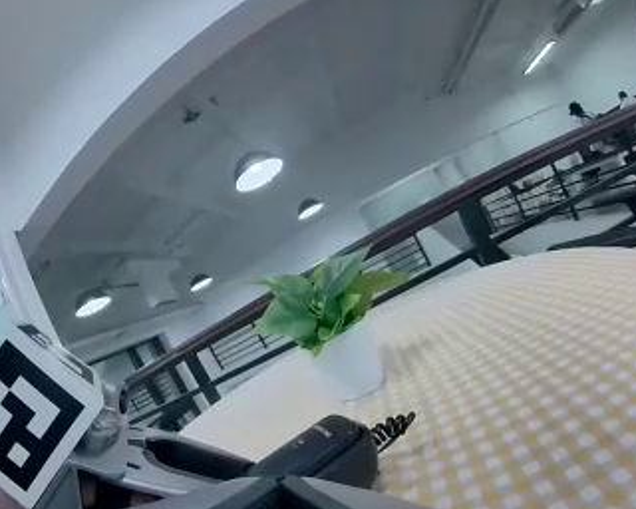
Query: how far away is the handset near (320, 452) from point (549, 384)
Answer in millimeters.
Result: Roughly 207 mm.
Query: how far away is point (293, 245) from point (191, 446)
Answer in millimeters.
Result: Roughly 6464 mm.
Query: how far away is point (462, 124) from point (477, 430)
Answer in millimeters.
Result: Roughly 6975 mm.
